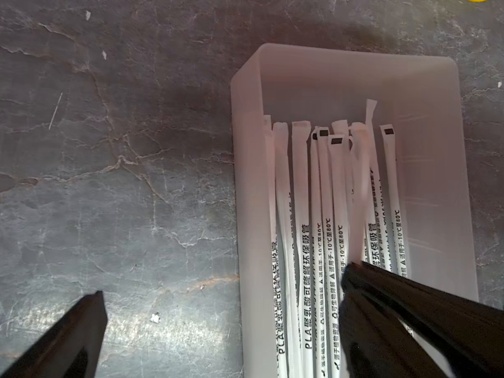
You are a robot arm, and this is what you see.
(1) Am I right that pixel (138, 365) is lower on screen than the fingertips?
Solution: yes
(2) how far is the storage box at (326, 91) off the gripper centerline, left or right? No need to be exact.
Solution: 10cm right
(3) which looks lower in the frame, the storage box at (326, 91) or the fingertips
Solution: the fingertips
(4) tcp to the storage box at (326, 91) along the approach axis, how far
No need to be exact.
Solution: 18cm
